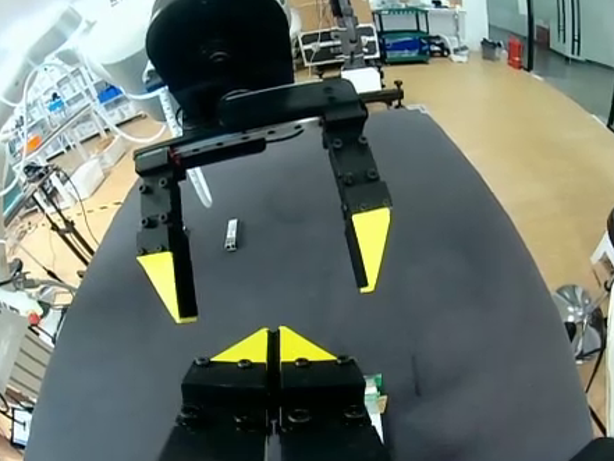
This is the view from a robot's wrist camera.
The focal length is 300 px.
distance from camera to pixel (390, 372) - 0.24 m.
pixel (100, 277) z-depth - 0.40 m.
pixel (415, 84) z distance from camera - 2.55 m.
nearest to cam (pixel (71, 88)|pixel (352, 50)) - Pixel (352, 50).
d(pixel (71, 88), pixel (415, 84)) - 4.84 m.
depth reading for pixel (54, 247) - 1.89 m.
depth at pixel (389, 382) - 0.23 m.
